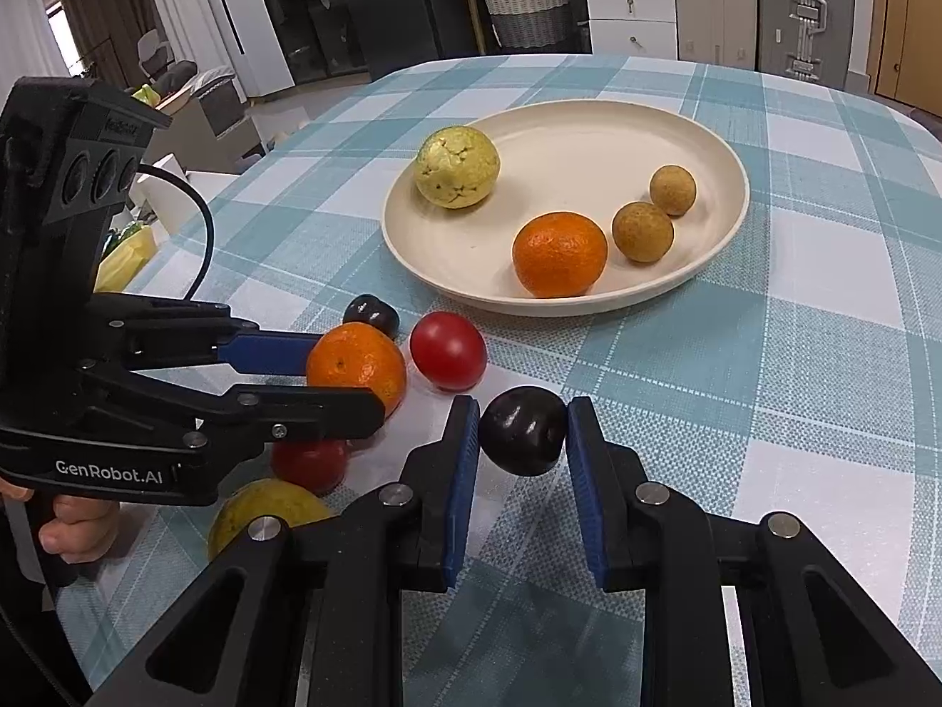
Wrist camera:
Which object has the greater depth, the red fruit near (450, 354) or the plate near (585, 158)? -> plate
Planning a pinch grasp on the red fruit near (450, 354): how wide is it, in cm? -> 3.3
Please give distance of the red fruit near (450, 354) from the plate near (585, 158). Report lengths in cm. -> 18.1
